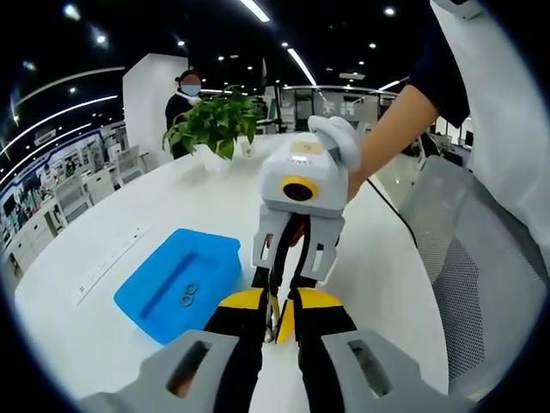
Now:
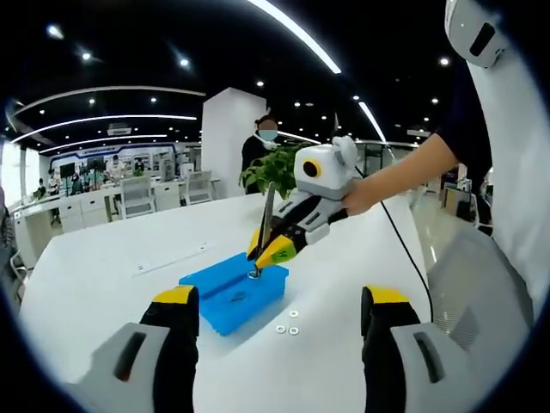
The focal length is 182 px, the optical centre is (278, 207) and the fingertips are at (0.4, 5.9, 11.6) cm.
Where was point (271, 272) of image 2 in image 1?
[219, 246]
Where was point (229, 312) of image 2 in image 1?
[179, 317]
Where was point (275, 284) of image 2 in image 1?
[227, 261]
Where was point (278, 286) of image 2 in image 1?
[232, 264]
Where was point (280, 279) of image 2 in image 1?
[232, 253]
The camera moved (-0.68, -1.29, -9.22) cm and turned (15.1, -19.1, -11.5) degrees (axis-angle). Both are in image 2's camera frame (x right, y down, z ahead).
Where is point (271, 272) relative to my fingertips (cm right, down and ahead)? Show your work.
In image 1: (219, 246)
Lens distortion: too large to triangulate
Estimated depth ≈ 33.8 cm
Right of the camera ≈ -1.3 cm
Down from the camera ≈ 12.6 cm
Offset = (right, down, depth) − fingertips = (-1.3, 12.6, 33.8) − (0.4, 5.9, 11.6) = (-1.7, 6.7, 22.2) cm
Would the fingertips close on that exact spot? no
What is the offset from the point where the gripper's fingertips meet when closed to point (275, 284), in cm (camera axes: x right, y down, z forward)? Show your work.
In image 1: (227, 261)
Lens distortion: too large to triangulate
Estimated depth ≈ 29.1 cm
Right of the camera ≈ -0.5 cm
Down from the camera ≈ 13.1 cm
Offset = (right, down, depth) − fingertips = (-0.5, 13.1, 29.1) − (0.4, 5.9, 11.6) = (-0.9, 7.2, 17.5) cm
Would the fingertips close on that exact spot? no
